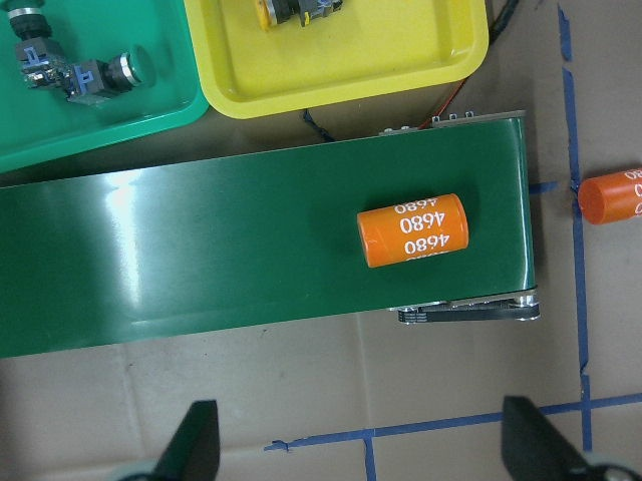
**camera image wise should i go up or down to be aiming at the orange cylinder near (x=424, y=227)
A. down
B. up**
B. up

**How far ahead of the fingertips is the orange cylinder near (x=424, y=227), measured along the gripper's pointing direction?
A. 21.6 cm
B. 13.8 cm**
A. 21.6 cm

**What lateral correction lines the TCP up with the orange cylinder near (x=424, y=227)?
A. 6.8 cm to the right
B. 6.8 cm to the left**
A. 6.8 cm to the right

